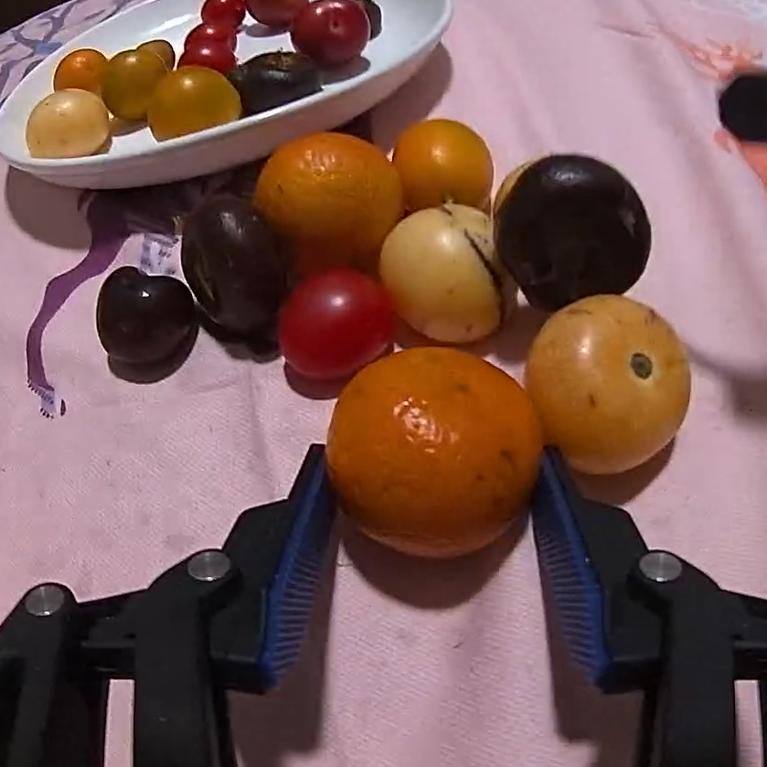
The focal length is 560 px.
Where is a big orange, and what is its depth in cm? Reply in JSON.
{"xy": [432, 431], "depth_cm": 9.9}
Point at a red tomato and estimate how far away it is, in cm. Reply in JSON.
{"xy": [336, 324], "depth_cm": 14.3}
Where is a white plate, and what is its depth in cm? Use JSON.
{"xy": [412, 2], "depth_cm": 28.8}
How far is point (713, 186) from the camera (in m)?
0.198
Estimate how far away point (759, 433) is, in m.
0.135
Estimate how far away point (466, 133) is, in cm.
18.4
